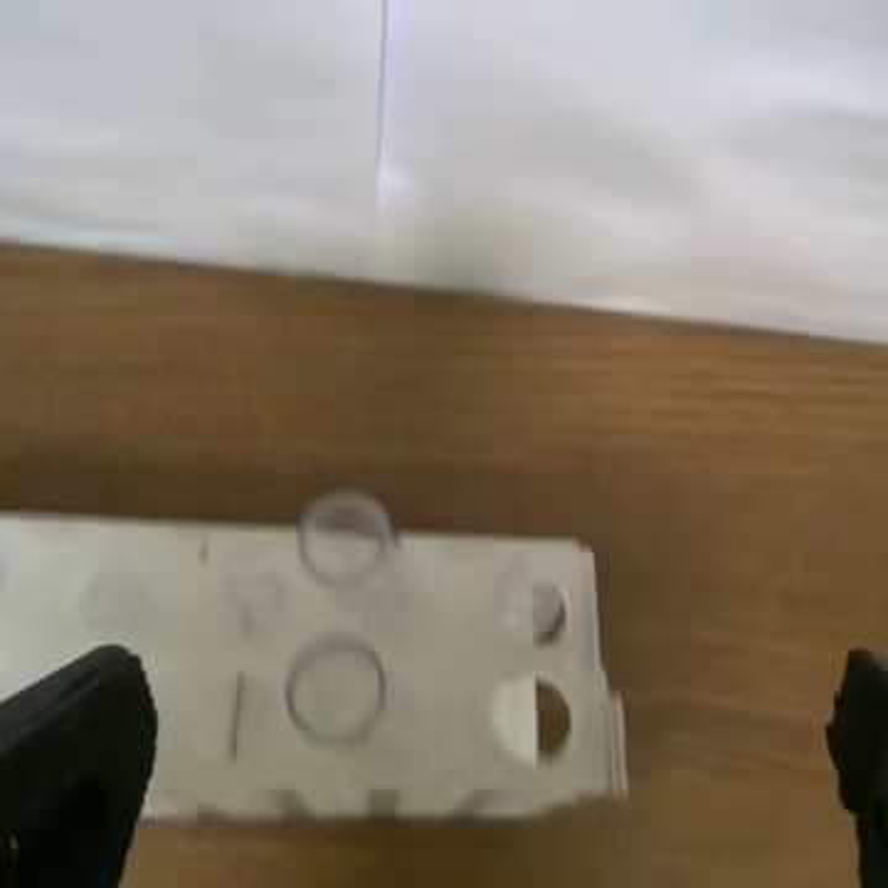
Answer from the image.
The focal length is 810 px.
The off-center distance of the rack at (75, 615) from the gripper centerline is 85 millimeters left.
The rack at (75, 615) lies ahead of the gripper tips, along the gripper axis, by 52 millimeters.
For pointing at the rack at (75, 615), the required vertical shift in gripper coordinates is down.
